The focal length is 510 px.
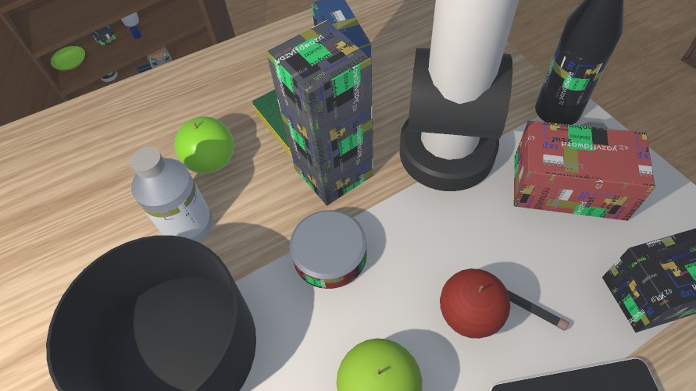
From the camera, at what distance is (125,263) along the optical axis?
51.5 centimetres

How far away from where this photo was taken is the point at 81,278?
1.579 ft

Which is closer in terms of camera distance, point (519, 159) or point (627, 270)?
point (627, 270)

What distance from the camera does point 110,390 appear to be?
0.51 metres

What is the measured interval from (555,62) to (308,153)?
0.32m

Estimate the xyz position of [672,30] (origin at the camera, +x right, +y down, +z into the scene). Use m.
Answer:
(1.322, -0.674, 2.056)

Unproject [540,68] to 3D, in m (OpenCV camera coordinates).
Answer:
(0.756, -0.499, 1.979)

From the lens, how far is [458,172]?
0.59 metres

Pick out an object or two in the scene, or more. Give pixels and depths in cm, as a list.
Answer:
- box [326, 108]: 48.7 cm
- pencil [538, 311]: 52.5 cm
- can [329, 249]: 54.8 cm

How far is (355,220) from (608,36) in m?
0.34

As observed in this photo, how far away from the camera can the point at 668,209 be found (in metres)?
0.59

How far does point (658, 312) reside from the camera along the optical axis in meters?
0.47

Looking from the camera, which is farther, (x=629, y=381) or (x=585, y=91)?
(x=585, y=91)

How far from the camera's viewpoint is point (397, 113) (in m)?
0.69

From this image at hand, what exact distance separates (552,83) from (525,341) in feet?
1.03

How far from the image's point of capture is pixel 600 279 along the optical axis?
0.55 metres

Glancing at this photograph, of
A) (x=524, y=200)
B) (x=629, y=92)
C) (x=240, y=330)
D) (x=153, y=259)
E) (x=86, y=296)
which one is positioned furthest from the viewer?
(x=629, y=92)

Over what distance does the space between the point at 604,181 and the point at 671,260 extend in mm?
100
